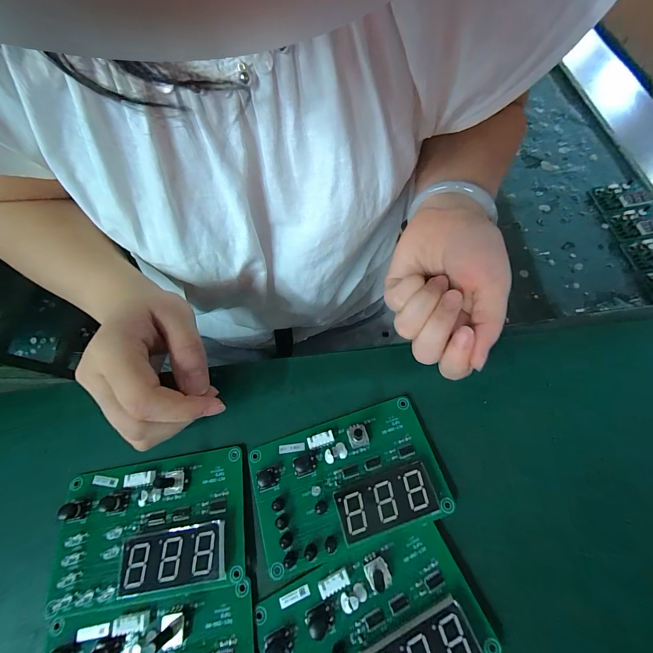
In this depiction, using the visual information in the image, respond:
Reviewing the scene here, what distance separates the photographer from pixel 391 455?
20.0 cm

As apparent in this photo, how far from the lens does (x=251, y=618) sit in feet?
0.561

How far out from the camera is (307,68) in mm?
168

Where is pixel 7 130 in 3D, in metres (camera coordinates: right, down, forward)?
(-0.187, -0.115, 0.173)

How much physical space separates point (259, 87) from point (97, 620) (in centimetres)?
33.1

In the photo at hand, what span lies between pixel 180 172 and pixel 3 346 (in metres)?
0.546

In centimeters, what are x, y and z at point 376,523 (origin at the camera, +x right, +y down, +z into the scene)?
(3.0, 11.9, 17.7)

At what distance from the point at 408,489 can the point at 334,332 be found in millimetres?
270

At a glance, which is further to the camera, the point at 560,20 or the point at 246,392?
the point at 246,392

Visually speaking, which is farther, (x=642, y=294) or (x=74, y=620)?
(x=642, y=294)

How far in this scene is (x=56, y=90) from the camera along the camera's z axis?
0.161 meters

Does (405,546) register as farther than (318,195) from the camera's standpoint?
No

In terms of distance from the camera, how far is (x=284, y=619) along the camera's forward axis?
171 millimetres

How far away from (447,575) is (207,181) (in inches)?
11.58

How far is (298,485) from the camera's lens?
196 mm

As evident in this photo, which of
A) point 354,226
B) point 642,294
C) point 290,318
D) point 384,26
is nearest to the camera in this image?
point 384,26

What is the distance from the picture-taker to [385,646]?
158 millimetres

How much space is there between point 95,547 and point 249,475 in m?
0.103

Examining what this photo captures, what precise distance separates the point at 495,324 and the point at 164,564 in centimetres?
24.9

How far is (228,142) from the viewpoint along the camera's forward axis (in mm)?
191

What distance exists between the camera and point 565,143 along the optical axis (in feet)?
2.535

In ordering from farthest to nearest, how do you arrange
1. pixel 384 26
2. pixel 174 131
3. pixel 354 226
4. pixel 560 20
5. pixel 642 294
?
1. pixel 642 294
2. pixel 354 226
3. pixel 174 131
4. pixel 384 26
5. pixel 560 20

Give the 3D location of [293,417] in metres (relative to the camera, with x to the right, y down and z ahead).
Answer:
(-0.024, 0.067, 0.218)
